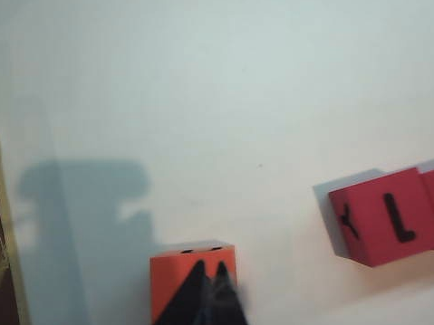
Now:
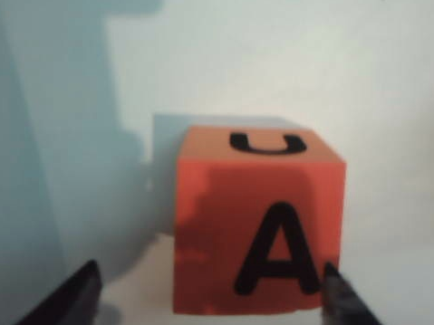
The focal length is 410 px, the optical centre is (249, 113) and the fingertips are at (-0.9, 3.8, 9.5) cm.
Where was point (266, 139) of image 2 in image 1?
[200, 249]
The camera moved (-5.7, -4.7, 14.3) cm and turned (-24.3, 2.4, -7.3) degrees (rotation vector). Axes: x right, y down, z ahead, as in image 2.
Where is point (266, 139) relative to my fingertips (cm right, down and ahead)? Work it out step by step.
Same point in image 1: (200, 249)
Lens distortion: small
Corrected for the turn = (200, 249) rotated by (24.3, -2.4, 7.3) degrees = (179, 63)
Shift in x = 179 - 266 = -87 px
Pixels from centre = 179 - 249 = -70 px
Depth = (focal length * move right - pixels from centre * move ahead) / shift = (410 * (-5.7) - (-70) * 14.3) / (-87) = (-2337 - (-1001)) / (-87) = -1336 / (-87) = 15.4 cm
Right of the camera = (x - centre x) * depth / focal length = (266 - 249) * 15.4 / 410 = 0.6 cm
Down from the camera = (y - centre y) * depth / focal length = (139 - 113) * 15.4 / 410 = 1.0 cm
Offset = (right, down, depth) - fingertips = (0.6, 1.0, 15.4) - (-0.9, 3.8, 9.5) = (1.5, -2.8, 5.9) cm
Would the fingertips close on that exact spot? no
